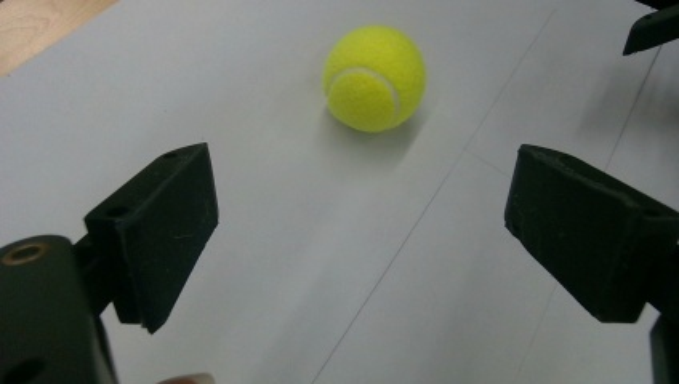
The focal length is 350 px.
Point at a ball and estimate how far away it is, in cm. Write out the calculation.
Position in the image: (373, 77)
Edges: (374, 26), (374, 132)
Size in pixels = 132 - 26 = 106 px
True size ≈ 6.2 cm
Depth = focal length · true size / size in pixels = 350 · 6.2 / 106 = 20.5 cm
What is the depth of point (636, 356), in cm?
20.3
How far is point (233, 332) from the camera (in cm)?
19.2
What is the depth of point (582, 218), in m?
0.074
